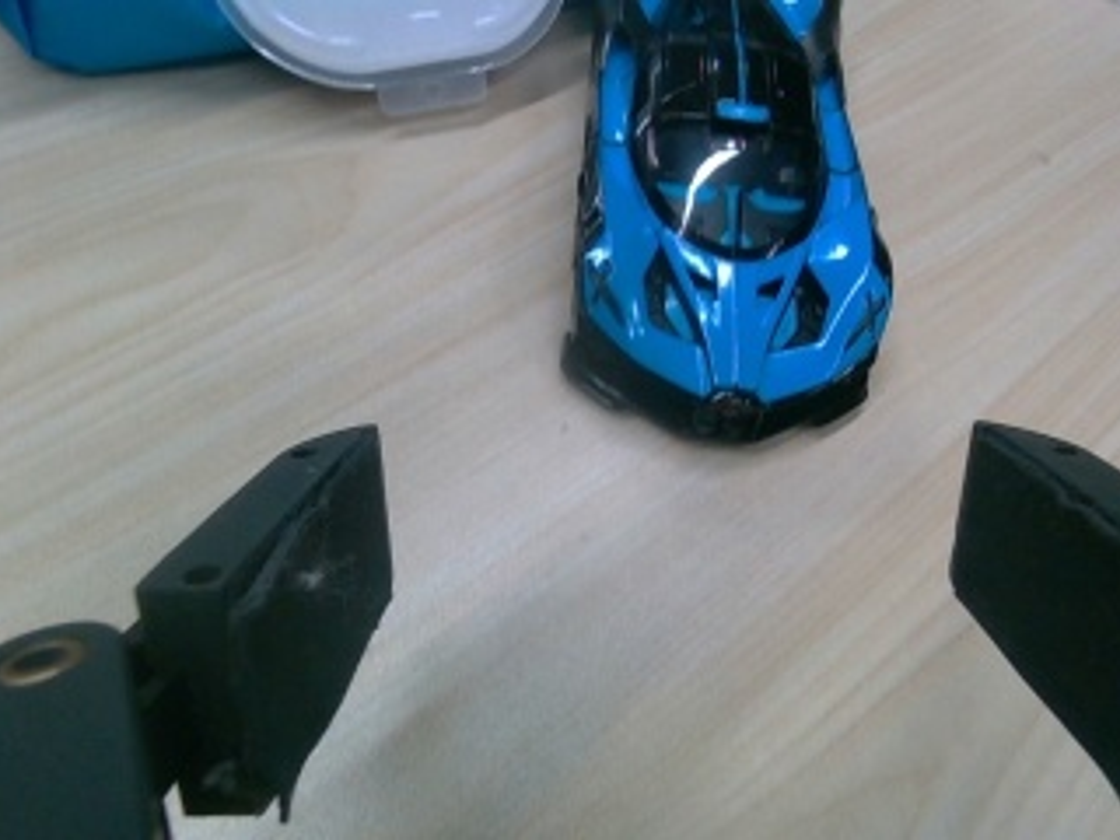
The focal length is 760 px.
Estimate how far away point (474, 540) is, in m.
0.143
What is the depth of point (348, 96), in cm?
20.0
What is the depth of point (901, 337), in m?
0.183
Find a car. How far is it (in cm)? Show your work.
Position in the image: (729, 253)
Endpoints: (579, 220), (873, 220)
Size in pixels = 873 - 579 = 294 px
Physical size ~ 6.5 cm
Distance from the camera = focal length * physical size / size in pixels = 760 * 6.5 / 294 = 16.8 cm
